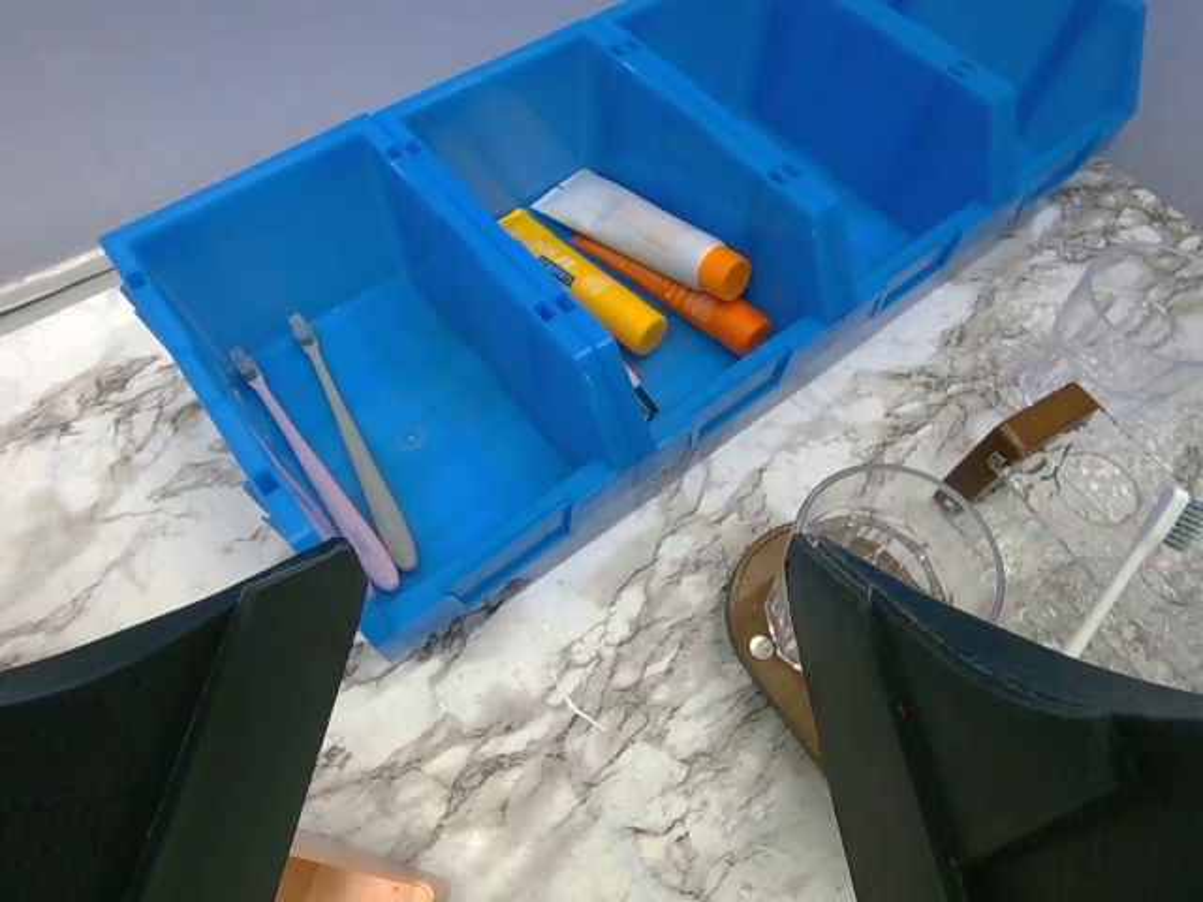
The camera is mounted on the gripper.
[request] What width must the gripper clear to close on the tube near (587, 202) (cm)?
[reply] Something like 3.5 centimetres.
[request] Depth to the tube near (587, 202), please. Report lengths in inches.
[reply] The camera is 19.5 inches from the tube near (587, 202).
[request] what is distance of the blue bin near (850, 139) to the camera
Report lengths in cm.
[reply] Roughly 51.7 centimetres.
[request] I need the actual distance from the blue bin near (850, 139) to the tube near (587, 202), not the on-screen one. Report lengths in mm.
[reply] My estimate is 194 millimetres.
